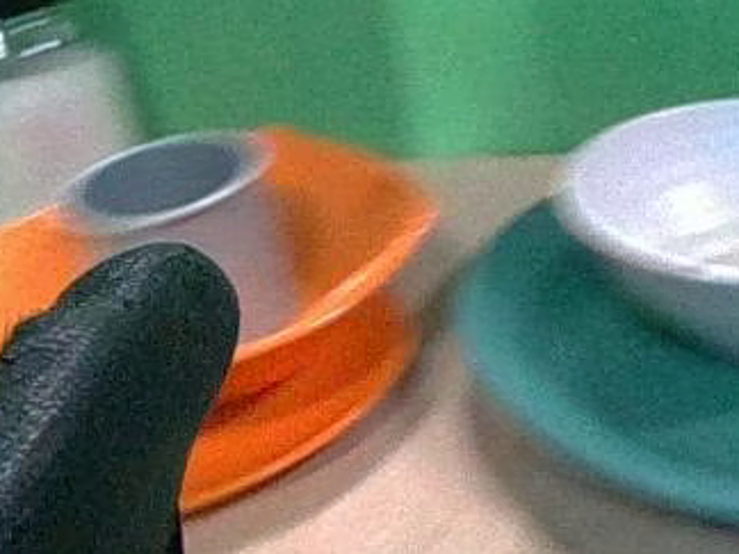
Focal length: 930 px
the spot at pixel column 347, row 388 camera distance (inches): 14
farther target (the spot at pixel column 197, row 235, the spot at pixel column 160, row 318): spot at pixel column 197, row 235
the spot at pixel column 49, row 140 distance from lens (inches): 21
farther item, the spot at pixel column 208, row 169 vs the spot at pixel column 142, row 427: spot at pixel column 208, row 169
the spot at pixel column 78, row 418 depth from viewpoint (inches): 3
the spot at pixel column 142, row 427 → the spot at pixel column 49, row 140 length (inches): 19
